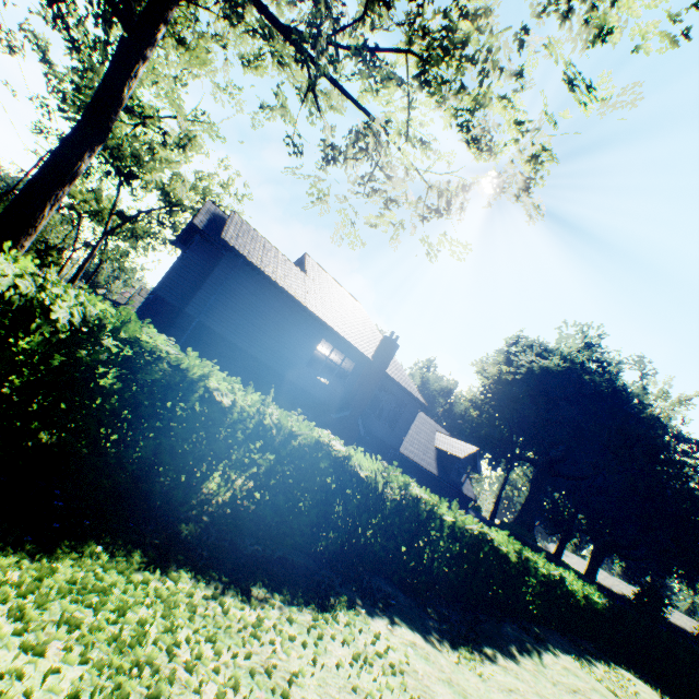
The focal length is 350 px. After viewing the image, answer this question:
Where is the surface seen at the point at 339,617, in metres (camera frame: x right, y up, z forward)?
(-0.17, -4.31, 5.62)

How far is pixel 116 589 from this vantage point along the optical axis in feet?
12.0

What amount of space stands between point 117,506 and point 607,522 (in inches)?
2771

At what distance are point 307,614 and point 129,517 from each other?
9.70 ft

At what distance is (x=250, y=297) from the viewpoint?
16156 millimetres

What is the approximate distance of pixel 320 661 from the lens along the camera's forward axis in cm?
437

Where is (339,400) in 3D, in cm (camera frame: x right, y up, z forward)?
(-58, -285, 1959)

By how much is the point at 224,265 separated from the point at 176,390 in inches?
426

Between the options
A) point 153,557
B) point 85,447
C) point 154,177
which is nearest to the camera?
point 153,557

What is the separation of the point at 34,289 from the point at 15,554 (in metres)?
3.21

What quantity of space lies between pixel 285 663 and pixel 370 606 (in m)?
3.24

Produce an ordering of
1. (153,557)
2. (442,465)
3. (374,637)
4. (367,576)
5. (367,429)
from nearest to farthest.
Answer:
(153,557) < (374,637) < (367,576) < (367,429) < (442,465)

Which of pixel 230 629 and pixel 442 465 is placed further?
pixel 442 465

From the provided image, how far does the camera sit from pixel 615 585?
5691 centimetres

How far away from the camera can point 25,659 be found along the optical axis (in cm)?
256

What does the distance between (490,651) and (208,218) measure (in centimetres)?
1807

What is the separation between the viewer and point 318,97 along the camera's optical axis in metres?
8.00

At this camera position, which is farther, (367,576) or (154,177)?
(154,177)

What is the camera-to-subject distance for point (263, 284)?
1644 centimetres

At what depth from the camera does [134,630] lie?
3.24m

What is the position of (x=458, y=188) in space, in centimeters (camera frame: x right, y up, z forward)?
(312, 463, 1005)

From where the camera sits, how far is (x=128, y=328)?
17.6 ft

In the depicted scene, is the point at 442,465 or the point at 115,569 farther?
the point at 442,465
